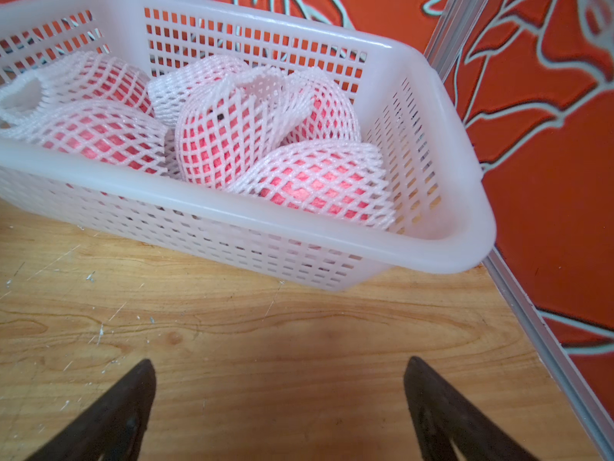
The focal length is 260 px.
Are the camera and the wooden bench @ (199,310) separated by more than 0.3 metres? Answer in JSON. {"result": false}
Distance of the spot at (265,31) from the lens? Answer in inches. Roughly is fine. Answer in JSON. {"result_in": 11}
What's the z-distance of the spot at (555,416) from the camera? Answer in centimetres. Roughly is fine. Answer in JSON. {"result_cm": 19}
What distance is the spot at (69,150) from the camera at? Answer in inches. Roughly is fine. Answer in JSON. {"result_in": 6}
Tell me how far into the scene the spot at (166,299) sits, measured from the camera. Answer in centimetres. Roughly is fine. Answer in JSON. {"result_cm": 18}
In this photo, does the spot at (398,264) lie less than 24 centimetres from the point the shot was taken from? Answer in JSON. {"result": true}
